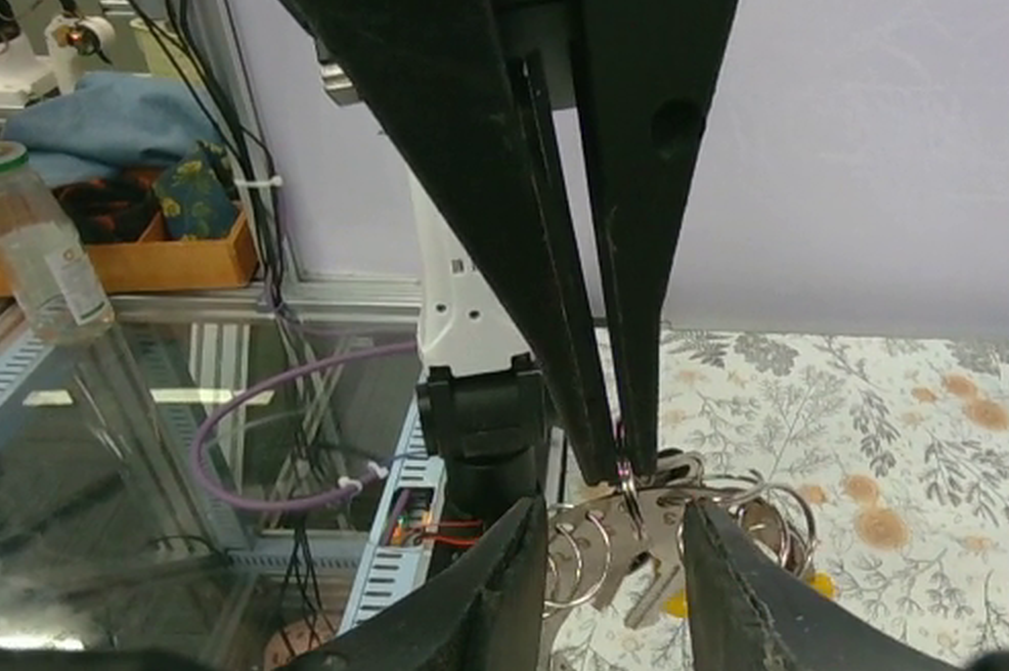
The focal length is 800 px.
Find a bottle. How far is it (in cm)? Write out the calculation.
Position in the image: (66, 303)
Endpoints: (1, 257), (70, 222)
Size in the image = √((70 − 1)² + (257 − 222)²) = 77 px
True size ≈ 6.0 cm
Distance = focal length × true size ÷ size in the image = 800 × 6.0 ÷ 77 = 62.3 cm
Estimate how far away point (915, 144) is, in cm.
71.5
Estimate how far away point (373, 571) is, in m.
0.54
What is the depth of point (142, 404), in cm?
66.3
